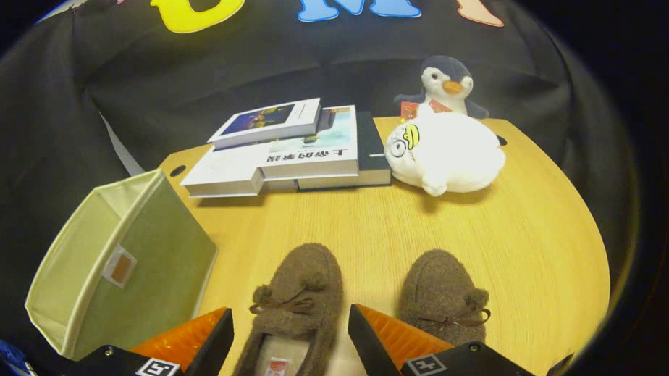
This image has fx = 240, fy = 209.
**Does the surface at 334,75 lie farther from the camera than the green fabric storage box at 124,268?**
yes

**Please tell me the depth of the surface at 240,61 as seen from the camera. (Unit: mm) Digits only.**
582

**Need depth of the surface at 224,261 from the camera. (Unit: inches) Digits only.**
12.0

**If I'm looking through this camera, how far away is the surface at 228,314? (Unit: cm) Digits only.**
11.1

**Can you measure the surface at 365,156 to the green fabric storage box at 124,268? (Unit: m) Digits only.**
0.390

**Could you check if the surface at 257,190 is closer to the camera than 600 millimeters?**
yes

